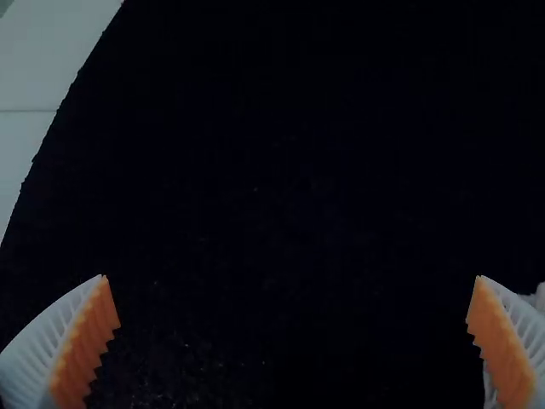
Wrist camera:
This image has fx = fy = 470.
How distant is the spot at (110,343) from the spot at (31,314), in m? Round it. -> 0.06 m
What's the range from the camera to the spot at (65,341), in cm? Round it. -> 8 cm
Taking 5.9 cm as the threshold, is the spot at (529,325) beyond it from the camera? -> yes
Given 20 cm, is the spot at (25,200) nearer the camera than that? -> no
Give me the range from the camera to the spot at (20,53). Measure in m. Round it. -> 0.31 m
